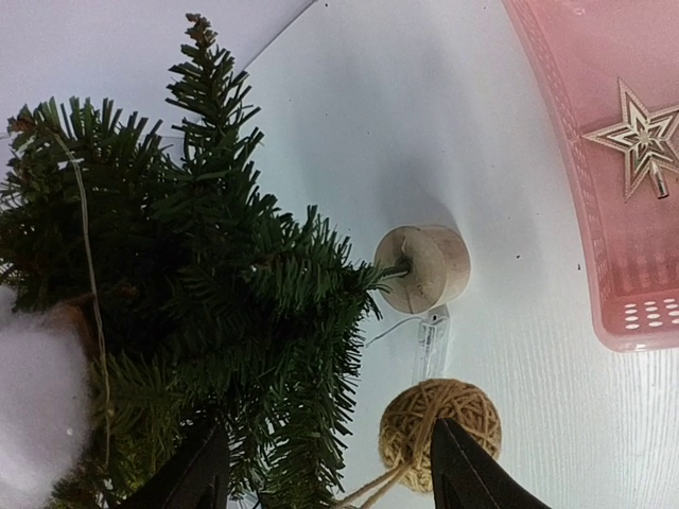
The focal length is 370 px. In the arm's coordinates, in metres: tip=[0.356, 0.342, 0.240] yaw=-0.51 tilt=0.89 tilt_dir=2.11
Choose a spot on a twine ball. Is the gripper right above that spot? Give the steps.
Twine ball: pixel (467, 408)
Spot straight below the gripper: (444, 376)
Error right in the image ≈ 0.013 m
Error up in the image ≈ -0.010 m
Image right, in the arm's axes = (cos(yaw), sin(yaw)) = (cos(-0.51), sin(-0.51)) = (0.873, -0.488)
Image up, in the arm's axes = (-sin(yaw), cos(yaw)) = (0.488, 0.873)
Move = error right × image right + error up × image up = 0.013 × (0.873, -0.488) + (-0.010) × (0.488, 0.873) = (0.006, -0.015) m
New position = tip + move = (0.356, 0.342) + (0.006, -0.015) = (0.362, 0.327) m
Length of the move = √(0.006² + (-0.015)²) = 0.016 m
Lined up (within 0.02 m)? 0.016 < 0.02, so yes
